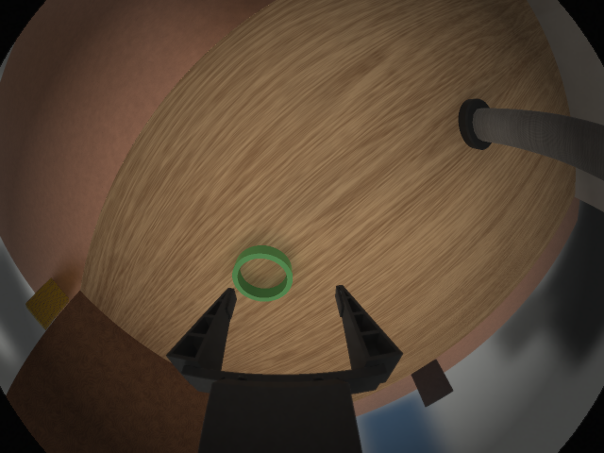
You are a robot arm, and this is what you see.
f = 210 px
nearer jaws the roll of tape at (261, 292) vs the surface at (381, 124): the roll of tape at (261, 292)
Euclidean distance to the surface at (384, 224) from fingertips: 22 cm
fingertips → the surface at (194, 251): 22 cm
